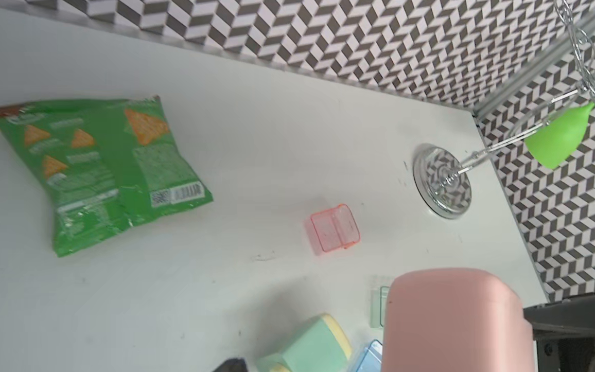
Question: At which pixel can you see the chips bag, and how far away, in inches?
Answer: (110, 169), 16.1 in

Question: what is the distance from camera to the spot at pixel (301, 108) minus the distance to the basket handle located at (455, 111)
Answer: Basket handle not visible

Question: Estimate the camera's range to the spot at pixel (488, 30).
Answer: 24.1 in

